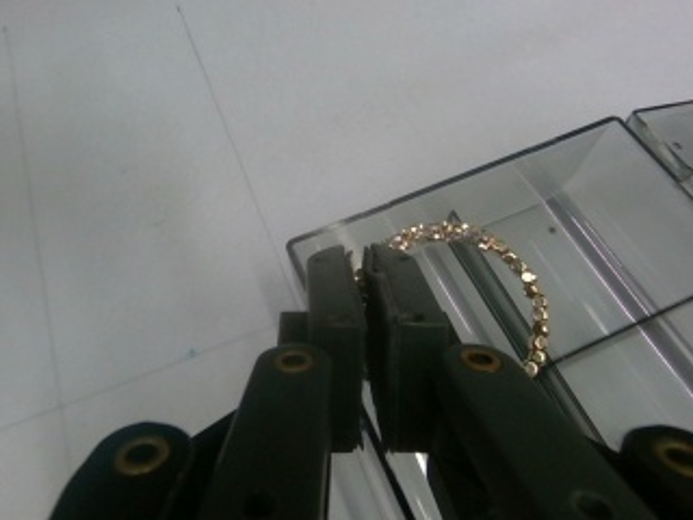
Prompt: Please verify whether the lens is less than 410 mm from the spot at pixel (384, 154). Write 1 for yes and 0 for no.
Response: 1

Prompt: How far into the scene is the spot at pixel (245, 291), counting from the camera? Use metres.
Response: about 0.180 m

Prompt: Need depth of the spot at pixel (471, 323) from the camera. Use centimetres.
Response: about 17.4 cm

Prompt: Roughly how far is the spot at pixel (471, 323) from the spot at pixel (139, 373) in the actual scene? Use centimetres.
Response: about 12.1 cm

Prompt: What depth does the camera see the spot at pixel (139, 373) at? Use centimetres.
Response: about 16.6 cm

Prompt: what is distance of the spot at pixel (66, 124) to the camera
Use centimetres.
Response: about 21.5 cm

